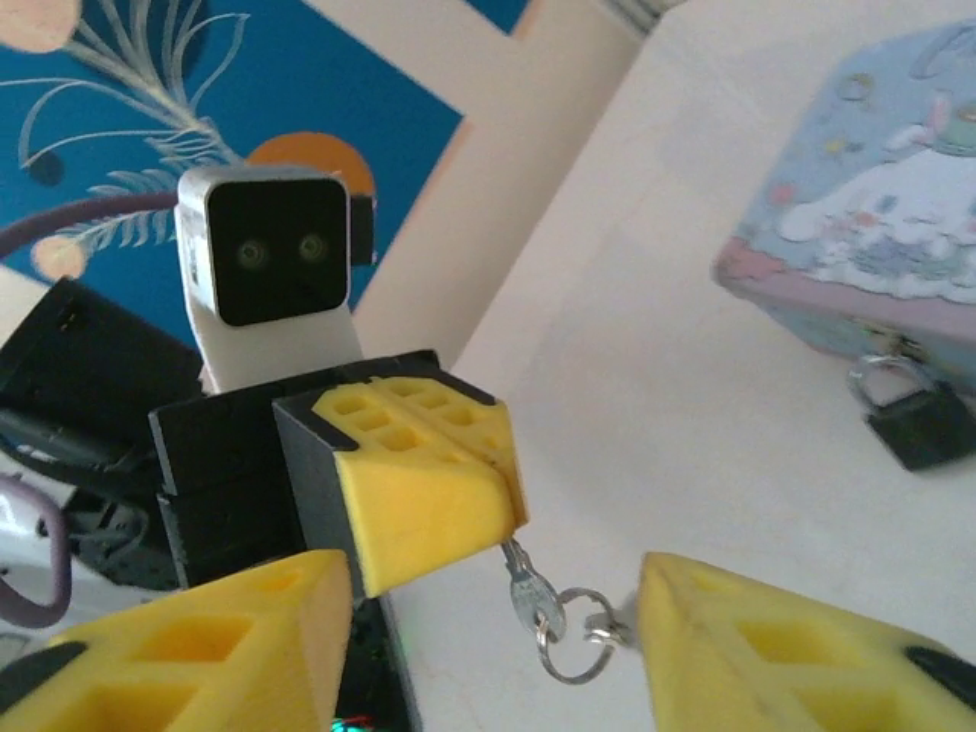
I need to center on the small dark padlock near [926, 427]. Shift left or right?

right

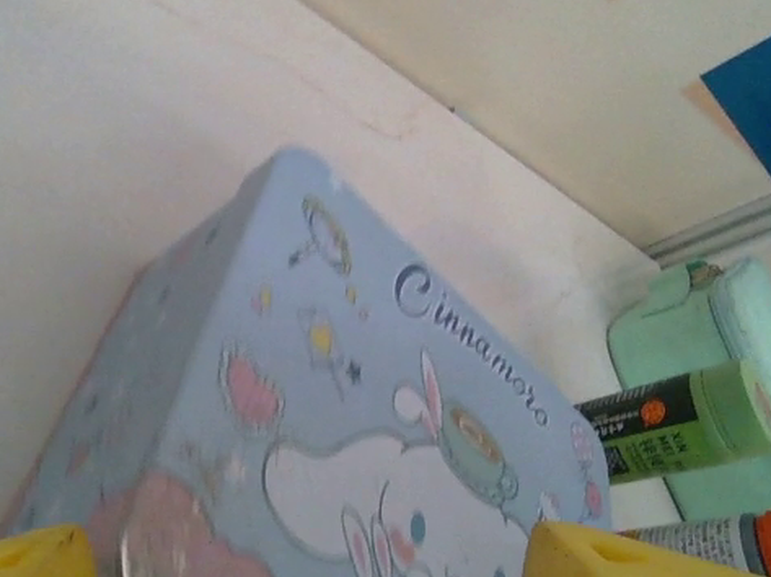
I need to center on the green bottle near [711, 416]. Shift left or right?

right

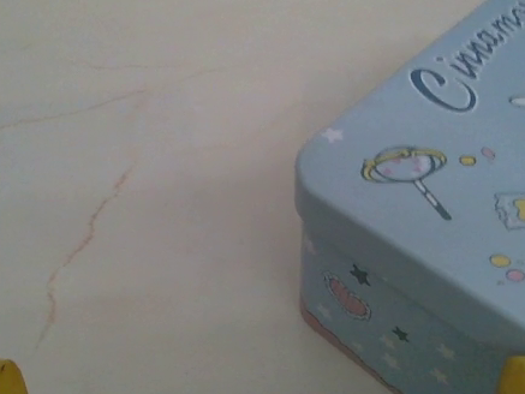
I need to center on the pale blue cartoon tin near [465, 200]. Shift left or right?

right

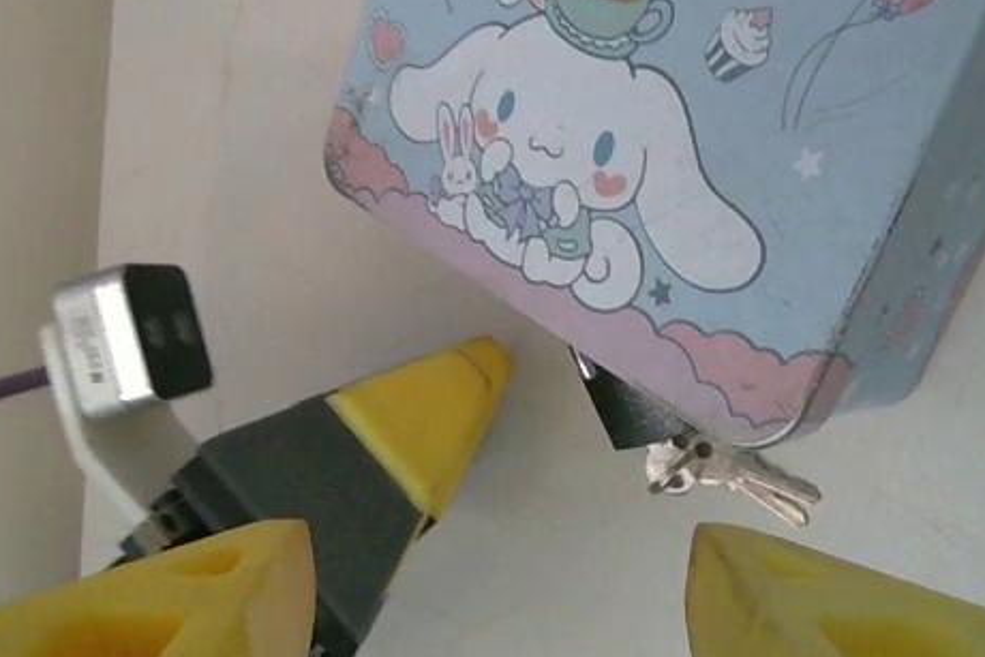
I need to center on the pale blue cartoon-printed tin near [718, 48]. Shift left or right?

right

